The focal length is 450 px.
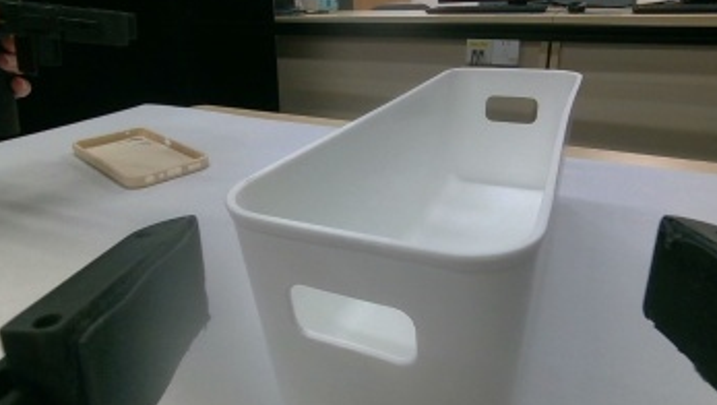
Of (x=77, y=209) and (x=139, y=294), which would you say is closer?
(x=139, y=294)

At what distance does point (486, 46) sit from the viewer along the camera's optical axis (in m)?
1.43

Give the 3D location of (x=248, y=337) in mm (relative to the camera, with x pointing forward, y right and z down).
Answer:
(229, -55, 68)

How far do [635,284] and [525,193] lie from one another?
121 mm

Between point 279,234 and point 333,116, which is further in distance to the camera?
point 333,116

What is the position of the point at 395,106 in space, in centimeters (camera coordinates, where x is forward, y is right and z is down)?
(25.4, 2.2, -5.5)

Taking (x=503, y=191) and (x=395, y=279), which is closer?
(x=395, y=279)

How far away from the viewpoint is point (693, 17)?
112.5cm

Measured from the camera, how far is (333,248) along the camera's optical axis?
0.12 metres

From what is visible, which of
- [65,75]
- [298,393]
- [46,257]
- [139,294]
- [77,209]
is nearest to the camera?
[139,294]

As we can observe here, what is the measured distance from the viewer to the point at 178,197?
392mm

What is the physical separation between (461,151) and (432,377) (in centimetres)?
26.8

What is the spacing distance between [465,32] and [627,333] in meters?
1.06

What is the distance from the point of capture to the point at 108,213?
368 millimetres

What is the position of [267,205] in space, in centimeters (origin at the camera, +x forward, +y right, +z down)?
(16.6, -3.3, 0.1)

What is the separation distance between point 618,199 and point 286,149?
0.32 metres

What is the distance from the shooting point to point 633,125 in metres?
1.35

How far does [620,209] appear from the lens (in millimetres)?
328

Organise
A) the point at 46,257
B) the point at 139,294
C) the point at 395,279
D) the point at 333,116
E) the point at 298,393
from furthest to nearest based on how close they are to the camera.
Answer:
the point at 333,116
the point at 46,257
the point at 298,393
the point at 395,279
the point at 139,294

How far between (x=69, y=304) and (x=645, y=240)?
0.33m

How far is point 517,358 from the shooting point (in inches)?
5.20

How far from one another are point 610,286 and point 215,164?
1.207 ft

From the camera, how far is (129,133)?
55.6 cm
